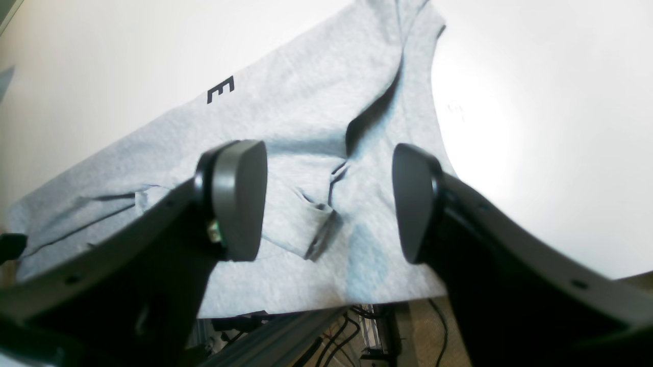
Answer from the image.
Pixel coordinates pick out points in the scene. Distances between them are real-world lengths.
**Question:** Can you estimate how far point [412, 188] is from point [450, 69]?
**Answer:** about 5.9 inches

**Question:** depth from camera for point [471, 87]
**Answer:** about 7.8 inches

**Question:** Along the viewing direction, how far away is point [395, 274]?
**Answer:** about 7.9 inches

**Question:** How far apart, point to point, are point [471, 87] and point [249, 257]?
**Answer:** about 7.4 inches

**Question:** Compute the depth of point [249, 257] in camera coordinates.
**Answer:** about 3.8 inches

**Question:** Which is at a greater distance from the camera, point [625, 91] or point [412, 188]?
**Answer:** point [625, 91]

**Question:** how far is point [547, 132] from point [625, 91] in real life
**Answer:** about 1.8 inches

